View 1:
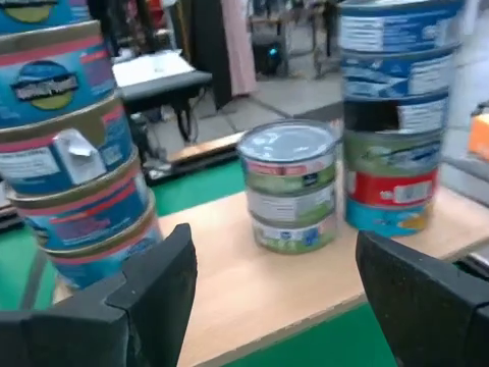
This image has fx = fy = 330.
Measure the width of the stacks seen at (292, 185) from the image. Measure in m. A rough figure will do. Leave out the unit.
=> 0.08
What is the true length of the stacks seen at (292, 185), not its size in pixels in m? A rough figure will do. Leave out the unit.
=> 0.12
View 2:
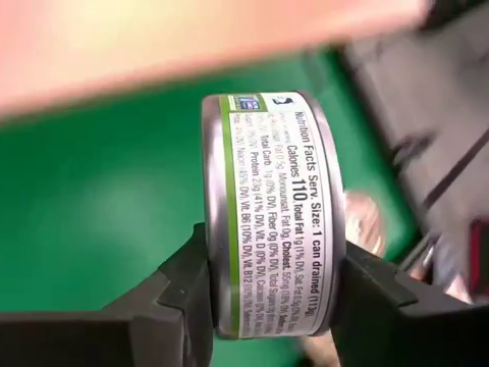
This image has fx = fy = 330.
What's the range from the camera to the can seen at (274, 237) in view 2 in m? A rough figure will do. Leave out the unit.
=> 0.08
